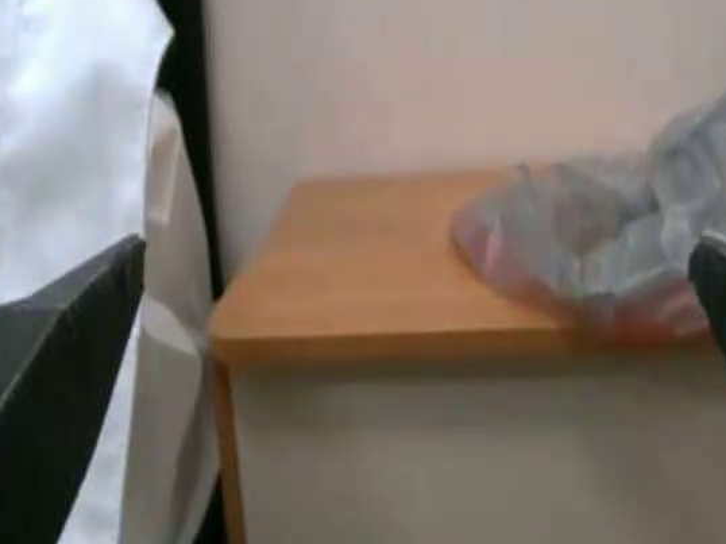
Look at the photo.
Estimate the distance between the camera and the bag at x=707, y=186. (in cm) Return JSON.
=> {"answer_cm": 37.6}
need distance the bag at x=707, y=186 to the table at x=356, y=276
(in cm) Return JSON.
=> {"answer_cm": 22.2}
Now find how far the spot at pixel x=382, y=51 is from the spot at pixel x=450, y=128. (in cm) Return JSON.
=> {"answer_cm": 9.2}
Taking depth into account, what's the distance between the spot at pixel x=409, y=305 and the spot at pixel x=127, y=12 (cm)? Return JSON.
=> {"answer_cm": 28.9}
the spot at pixel x=450, y=128 further than 130 cm from cam
Return JSON.
=> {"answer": false}
Which one's further back, the spot at pixel x=369, y=404 or the spot at pixel x=68, y=193? Return JSON.
=> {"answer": "spot at pixel x=369, y=404"}
What is the direct line distance between the spot at pixel x=369, y=404 and the spot at pixel x=159, y=516 (cm)? Return JSON.
=> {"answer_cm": 16.4}
